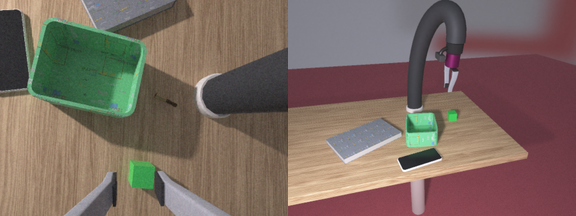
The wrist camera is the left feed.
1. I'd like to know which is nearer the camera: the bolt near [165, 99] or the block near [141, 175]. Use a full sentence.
Depth-wise, of the bolt near [165, 99] and the block near [141, 175], the nearer is the block.
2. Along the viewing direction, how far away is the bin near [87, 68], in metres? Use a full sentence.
From the lens, the bin near [87, 68] is about 0.297 metres away.
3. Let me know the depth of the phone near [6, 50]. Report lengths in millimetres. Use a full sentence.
The phone near [6, 50] has a depth from the camera of 258 millimetres.
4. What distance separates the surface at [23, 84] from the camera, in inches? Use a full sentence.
The surface at [23, 84] sits 10.2 inches from the camera.
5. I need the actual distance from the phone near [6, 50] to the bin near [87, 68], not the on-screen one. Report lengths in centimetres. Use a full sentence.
From the phone near [6, 50] to the bin near [87, 68] it is 14.6 centimetres.
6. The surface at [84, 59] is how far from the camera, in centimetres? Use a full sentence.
The surface at [84, 59] has a depth from the camera of 29.7 centimetres.
